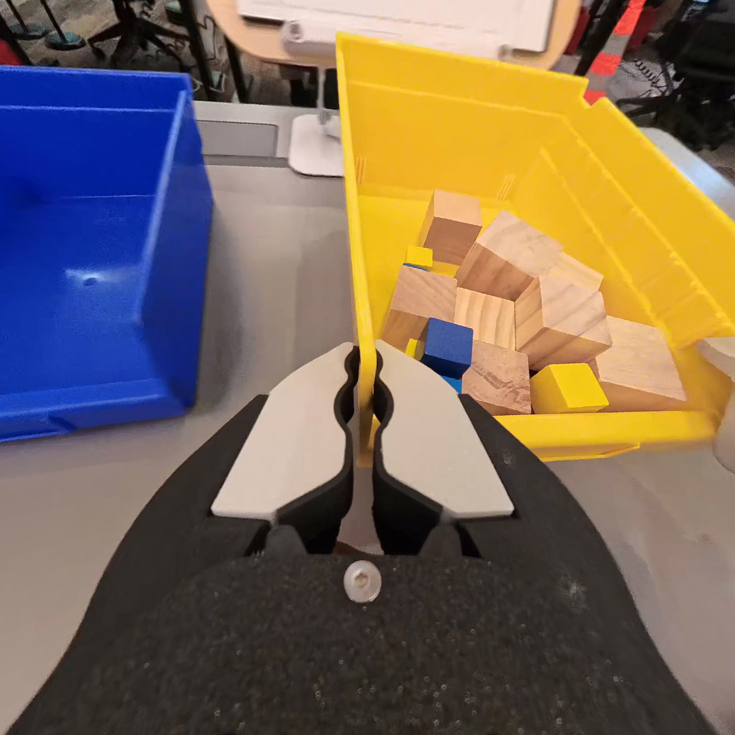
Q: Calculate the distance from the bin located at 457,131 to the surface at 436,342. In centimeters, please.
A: approx. 23.4 centimeters
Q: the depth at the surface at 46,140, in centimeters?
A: approx. 28.4 centimeters
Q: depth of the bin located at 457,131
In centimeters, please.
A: approx. 27.5 centimeters
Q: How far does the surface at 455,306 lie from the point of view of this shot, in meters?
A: approx. 0.193 meters
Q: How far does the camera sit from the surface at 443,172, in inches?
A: approx. 11.8 inches
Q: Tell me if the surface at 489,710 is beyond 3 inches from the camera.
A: no
